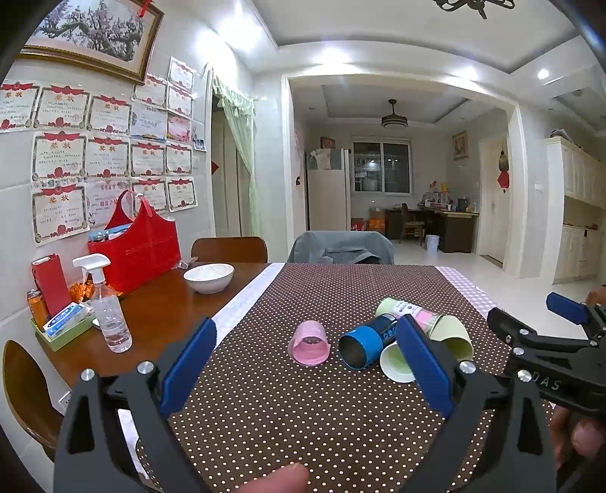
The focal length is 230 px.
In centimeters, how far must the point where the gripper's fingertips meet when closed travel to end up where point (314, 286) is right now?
58.5

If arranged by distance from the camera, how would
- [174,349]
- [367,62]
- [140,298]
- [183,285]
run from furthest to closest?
[367,62], [183,285], [140,298], [174,349]

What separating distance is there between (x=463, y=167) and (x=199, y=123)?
446.8cm

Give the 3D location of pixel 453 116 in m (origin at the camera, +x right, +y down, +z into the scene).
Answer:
(2.738, -2.533, 3.089)

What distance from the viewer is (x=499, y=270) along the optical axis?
247.9 centimetres

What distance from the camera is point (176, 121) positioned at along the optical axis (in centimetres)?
110.2

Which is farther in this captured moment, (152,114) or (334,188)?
(334,188)

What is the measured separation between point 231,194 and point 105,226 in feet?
5.796

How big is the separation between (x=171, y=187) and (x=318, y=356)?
1259mm

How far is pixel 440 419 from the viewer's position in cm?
22.0

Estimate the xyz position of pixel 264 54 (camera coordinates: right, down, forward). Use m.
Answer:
(-0.424, -2.115, 1.775)

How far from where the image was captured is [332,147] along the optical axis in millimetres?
3937

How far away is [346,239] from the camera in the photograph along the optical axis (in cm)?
114.7

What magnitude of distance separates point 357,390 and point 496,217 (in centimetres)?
411.6

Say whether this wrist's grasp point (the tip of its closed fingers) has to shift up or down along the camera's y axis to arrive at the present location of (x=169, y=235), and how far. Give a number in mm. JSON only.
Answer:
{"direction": "up", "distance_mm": 115}

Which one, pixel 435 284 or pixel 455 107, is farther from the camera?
pixel 455 107

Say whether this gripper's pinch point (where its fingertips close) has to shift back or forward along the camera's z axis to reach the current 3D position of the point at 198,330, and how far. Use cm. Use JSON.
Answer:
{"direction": "back", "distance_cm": 3.8}

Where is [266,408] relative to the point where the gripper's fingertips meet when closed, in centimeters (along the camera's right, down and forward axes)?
(-5.5, 18.5, 14.7)

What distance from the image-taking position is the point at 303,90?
2.783 metres

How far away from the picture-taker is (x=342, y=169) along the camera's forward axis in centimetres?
375.4

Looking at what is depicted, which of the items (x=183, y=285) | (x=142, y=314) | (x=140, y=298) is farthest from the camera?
(x=183, y=285)

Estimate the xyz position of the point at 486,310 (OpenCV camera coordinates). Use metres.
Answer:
(0.485, 0.151, 0.470)

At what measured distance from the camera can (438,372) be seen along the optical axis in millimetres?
69

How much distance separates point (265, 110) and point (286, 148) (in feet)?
1.776

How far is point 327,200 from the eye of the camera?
3.941 m

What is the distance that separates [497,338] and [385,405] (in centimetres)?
31.0

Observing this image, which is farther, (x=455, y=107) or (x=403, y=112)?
(x=403, y=112)
